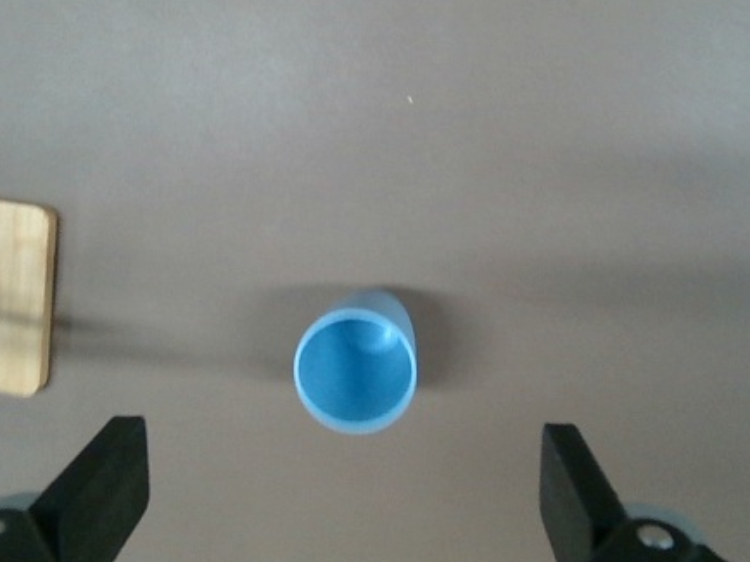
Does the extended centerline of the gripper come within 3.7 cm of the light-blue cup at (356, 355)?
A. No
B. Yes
A.

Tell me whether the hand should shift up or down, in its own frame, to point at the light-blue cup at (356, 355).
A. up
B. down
B.

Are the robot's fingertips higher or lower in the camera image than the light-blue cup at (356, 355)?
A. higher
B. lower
B.

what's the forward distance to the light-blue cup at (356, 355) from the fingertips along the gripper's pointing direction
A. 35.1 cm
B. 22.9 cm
A.

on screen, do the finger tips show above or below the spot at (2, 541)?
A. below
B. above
B.

